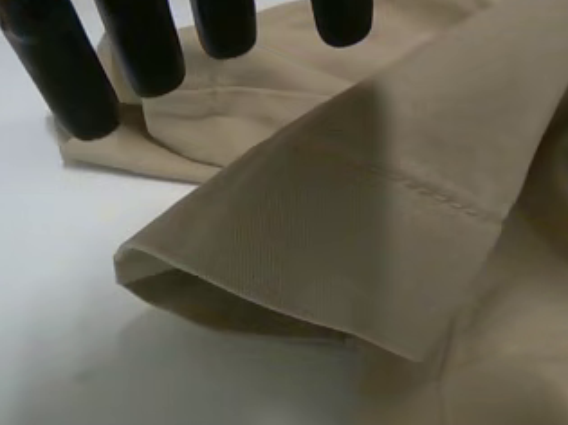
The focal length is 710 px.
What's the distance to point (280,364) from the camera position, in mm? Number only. 215
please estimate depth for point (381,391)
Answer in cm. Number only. 19.5
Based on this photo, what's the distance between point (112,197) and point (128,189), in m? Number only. 0.008
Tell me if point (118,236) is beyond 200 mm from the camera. Yes
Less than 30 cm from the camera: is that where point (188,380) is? Yes
